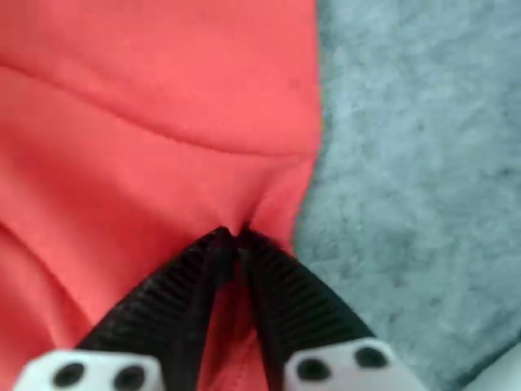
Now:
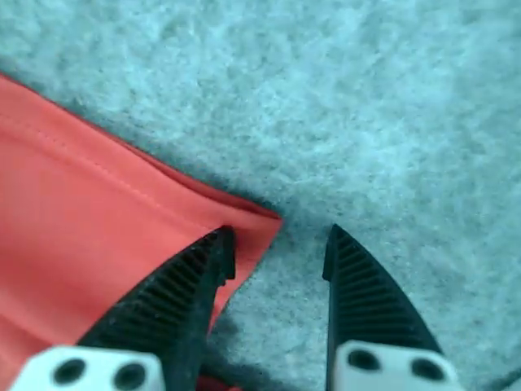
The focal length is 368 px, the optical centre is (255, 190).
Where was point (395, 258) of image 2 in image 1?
[344, 221]
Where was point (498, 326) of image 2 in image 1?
[459, 304]
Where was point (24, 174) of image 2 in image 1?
out of view
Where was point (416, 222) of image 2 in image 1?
[367, 174]
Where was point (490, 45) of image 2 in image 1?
out of view
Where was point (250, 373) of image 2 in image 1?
hidden
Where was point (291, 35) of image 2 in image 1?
out of view
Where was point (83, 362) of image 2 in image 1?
on the gripper
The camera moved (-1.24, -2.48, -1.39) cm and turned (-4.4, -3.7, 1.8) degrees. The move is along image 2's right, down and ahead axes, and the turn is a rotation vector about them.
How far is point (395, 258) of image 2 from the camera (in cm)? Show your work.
Match in image 1: (344, 221)
Lens distortion: small
With the camera's turn undone = (344, 221) rotated by (4.4, 3.7, -1.8) degrees = (370, 190)
Shift in y = 190 - 258 = -68 px
Pixels from centre = 190 - 190 = 0 px
Depth = (focal length * move down - pixels from centre * move ahead) / shift = (368 * (-2.48) - 0 * (-1.39)) / (-68) = (-912.64 - 0) / (-68) = -912.64 / (-68) = 13.4 cm
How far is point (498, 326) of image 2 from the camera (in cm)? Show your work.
Match in image 1: (459, 304)
Lens distortion: small
With the camera's turn undone = (459, 304) rotated by (4.4, 3.7, -1.8) degrees = (490, 271)
Shift in y = 271 - 326 = -55 px
Pixels from centre = 271 - 190 = 81 px
Depth = (focal length * move down - pixels from centre * move ahead) / shift = (368 * (-2.48) - 81 * (-1.39)) / (-55) = (-912.64 - (-112.59)) / (-55) = -800.05 / (-55) = 14.5 cm
